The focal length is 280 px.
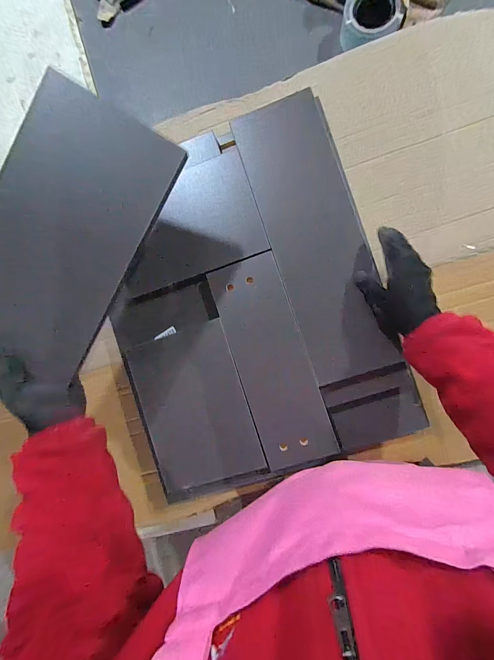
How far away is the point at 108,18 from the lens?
0.604 m

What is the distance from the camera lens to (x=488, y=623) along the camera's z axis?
0.138 metres

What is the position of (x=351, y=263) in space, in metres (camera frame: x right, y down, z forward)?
(0.159, -0.101, 0.425)

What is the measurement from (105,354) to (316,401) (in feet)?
1.267

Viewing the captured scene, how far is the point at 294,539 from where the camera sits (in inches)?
7.51

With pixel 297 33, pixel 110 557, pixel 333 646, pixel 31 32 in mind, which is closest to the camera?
pixel 333 646

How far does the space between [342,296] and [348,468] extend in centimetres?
25.8

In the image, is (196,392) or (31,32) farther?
(31,32)

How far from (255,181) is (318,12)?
414 mm

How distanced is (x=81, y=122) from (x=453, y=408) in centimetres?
58.7

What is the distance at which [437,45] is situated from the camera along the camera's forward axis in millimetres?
440

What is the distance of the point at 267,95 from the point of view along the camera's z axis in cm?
50.4

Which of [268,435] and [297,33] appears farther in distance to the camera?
[297,33]

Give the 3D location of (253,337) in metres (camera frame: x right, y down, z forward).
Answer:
(0.010, 0.011, 0.450)

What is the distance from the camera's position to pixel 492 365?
0.294 meters

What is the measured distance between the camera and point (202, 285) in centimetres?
46.8

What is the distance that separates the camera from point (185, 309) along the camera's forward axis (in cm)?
47.5

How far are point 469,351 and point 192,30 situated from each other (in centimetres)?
78.5

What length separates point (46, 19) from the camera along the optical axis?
639 mm

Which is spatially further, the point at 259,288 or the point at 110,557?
the point at 259,288

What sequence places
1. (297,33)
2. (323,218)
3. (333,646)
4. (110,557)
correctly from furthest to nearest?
(297,33)
(323,218)
(110,557)
(333,646)

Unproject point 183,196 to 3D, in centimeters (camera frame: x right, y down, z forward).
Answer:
(-10.4, -21.8, 45.5)

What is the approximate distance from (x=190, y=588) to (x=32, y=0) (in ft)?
3.759
